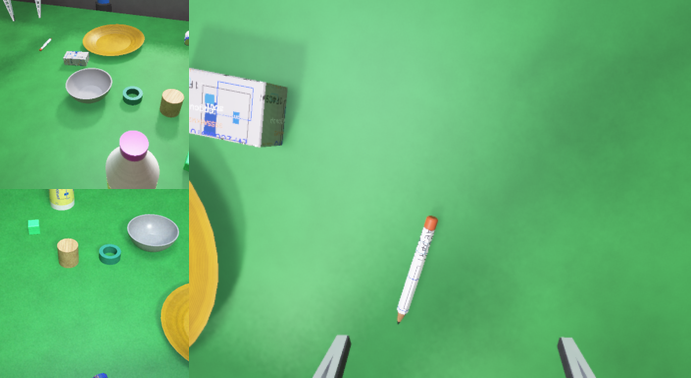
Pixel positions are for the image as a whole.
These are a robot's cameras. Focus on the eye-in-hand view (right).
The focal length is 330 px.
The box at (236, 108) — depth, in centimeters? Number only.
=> 20.7
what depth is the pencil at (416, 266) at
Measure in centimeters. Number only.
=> 23.6
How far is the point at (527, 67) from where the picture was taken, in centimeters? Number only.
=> 21.3
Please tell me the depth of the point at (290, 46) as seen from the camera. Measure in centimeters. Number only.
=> 22.4
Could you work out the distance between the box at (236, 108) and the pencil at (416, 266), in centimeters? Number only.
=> 15.4
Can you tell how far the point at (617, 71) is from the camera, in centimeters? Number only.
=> 20.9
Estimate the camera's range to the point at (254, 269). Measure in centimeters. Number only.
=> 25.6
